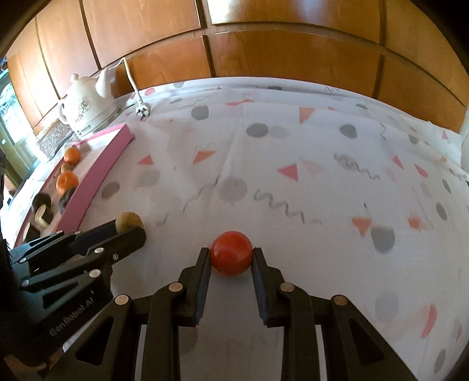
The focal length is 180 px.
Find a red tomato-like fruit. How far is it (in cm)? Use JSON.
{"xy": [232, 256], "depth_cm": 10.5}
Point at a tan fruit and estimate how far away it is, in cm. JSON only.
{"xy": [128, 221], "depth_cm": 13.4}
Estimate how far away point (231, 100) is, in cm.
29.2
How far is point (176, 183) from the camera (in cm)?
18.6
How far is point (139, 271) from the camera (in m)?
0.130
